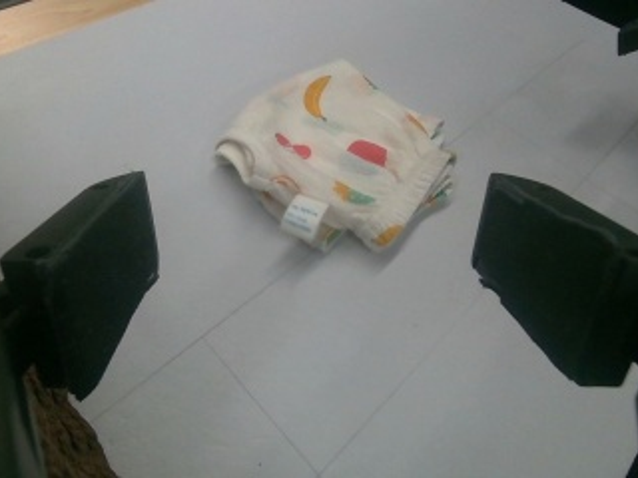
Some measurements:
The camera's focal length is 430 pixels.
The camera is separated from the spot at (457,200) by 32 centimeters.
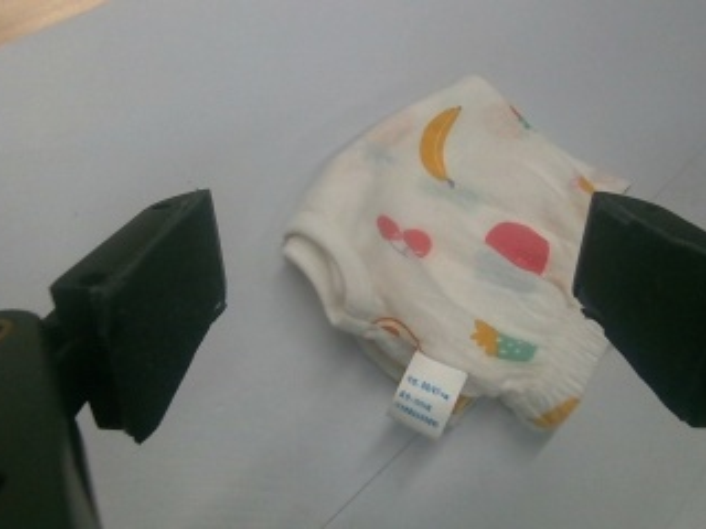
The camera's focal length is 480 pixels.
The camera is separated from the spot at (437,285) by 20 centimeters.
